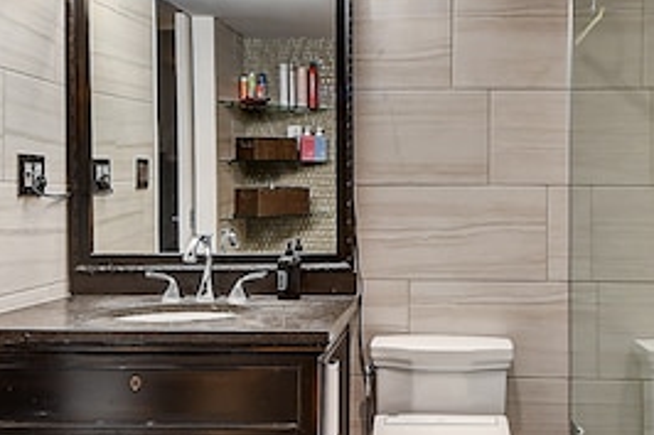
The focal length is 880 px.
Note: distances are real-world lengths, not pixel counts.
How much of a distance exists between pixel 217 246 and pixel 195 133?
1.21ft

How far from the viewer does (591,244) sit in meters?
2.49

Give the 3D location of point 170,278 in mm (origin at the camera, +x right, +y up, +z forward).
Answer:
(-486, -193, 2868)

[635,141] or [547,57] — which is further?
[547,57]

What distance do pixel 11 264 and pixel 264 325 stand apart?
0.82 m

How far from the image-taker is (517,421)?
2811 millimetres

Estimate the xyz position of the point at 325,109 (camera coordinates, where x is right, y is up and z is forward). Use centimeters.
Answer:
(0, 35, 283)

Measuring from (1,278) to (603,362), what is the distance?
1.67 meters

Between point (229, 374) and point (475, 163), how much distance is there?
1116 millimetres

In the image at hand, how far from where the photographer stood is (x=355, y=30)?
2.84 m

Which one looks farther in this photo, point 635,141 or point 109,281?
point 109,281

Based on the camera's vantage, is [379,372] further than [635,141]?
Yes

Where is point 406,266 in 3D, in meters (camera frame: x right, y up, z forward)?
(0.27, -0.16, 2.85)

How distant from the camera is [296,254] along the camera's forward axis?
2.82 m

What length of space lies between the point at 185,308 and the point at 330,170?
0.62m

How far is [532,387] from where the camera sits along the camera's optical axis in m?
2.80

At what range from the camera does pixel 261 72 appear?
2833mm

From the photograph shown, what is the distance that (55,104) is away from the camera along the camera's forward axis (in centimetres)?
283

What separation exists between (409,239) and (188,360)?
0.94 meters

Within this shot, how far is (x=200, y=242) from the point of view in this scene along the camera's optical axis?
2.87 metres

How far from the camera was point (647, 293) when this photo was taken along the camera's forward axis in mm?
1965
